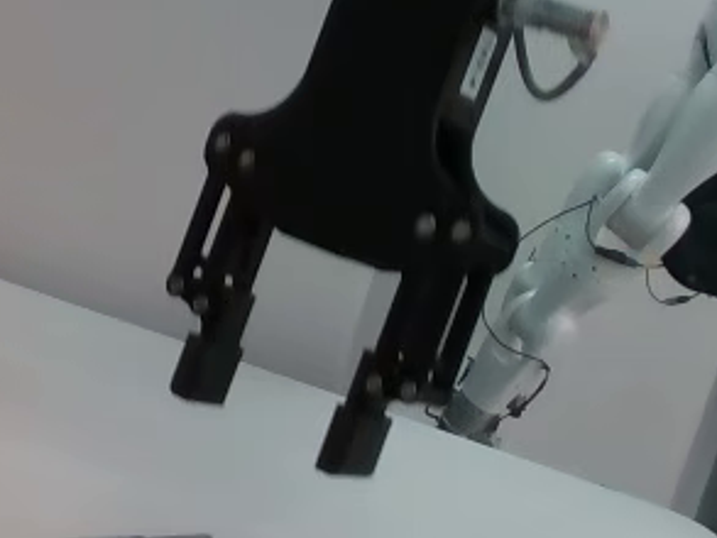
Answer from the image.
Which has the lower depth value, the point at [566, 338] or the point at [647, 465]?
The point at [566, 338]
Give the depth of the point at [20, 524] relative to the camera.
0.49 meters
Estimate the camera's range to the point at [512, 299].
1.96 meters
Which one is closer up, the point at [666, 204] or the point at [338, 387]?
The point at [338, 387]
